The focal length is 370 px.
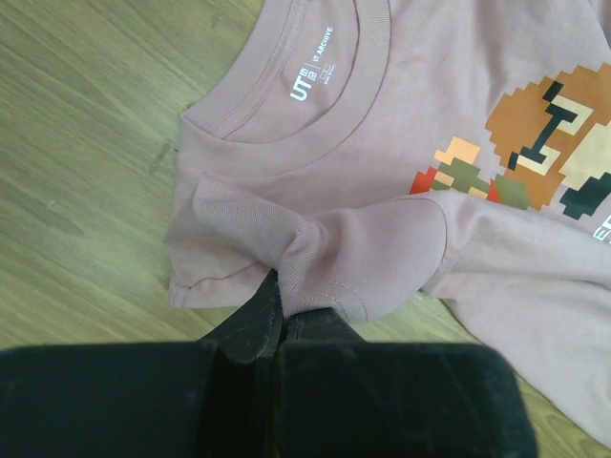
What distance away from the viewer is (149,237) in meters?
0.236

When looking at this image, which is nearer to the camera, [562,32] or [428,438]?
[428,438]

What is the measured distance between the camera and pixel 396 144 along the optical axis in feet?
0.866

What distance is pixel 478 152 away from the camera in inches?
10.73

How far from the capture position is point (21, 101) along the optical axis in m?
0.215

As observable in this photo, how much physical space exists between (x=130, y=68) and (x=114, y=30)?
2.3cm

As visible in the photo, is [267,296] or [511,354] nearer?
[267,296]

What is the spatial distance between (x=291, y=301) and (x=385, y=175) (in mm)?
184

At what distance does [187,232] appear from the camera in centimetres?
23.4

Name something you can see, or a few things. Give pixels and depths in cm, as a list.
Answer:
- orange-brown pixel cartoon (544, 143): 27.2 cm

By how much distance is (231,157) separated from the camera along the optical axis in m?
0.242

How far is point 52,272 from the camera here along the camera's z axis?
225mm

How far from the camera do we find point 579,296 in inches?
11.86

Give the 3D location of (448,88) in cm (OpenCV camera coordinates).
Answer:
(9.9, -10.3, 26.2)

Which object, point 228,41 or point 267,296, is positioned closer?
point 267,296

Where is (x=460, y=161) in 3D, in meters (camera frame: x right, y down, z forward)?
(0.112, -0.053, 0.272)

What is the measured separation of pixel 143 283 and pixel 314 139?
14.6cm

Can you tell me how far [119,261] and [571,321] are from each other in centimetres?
34.9
